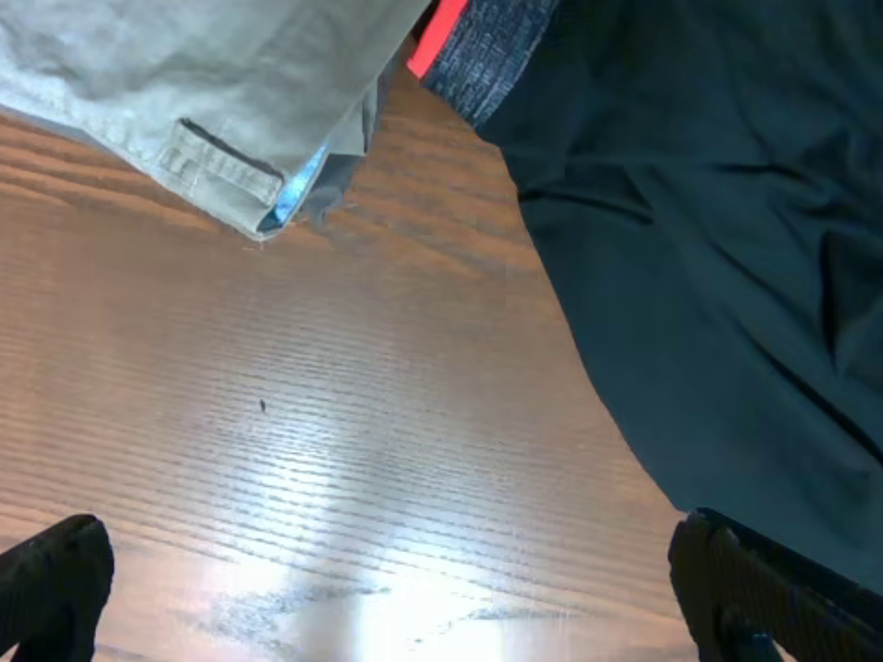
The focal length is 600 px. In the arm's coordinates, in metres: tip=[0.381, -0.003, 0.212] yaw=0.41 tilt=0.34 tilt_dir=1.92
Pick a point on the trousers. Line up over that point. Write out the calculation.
Trousers: at (720, 241)
Going straight down, the gripper lands at: (381, 345)
Error right in the picture ≈ 0.169 m
Error up in the picture ≈ 0.056 m
Picture right, in the arm's axes = (cos(yaw), sin(yaw)) = (cos(0.41), sin(0.41)) = (0.917, 0.399)
Picture up, in the arm's axes = (-sin(yaw), cos(yaw)) = (-0.399, 0.917)
Move = error right × picture right + error up × picture up = 0.169 × (0.917, 0.399) + 0.056 × (-0.399, 0.917) = (0.133, 0.119) m
New position = tip + move = (0.381, -0.003) + (0.133, 0.119) = (0.514, 0.116) m
Distance to move = √(0.133² + 0.119²) = 0.178 m
Lined up already (within 0.02 m)? 0.178 ≥ 0.02, so no
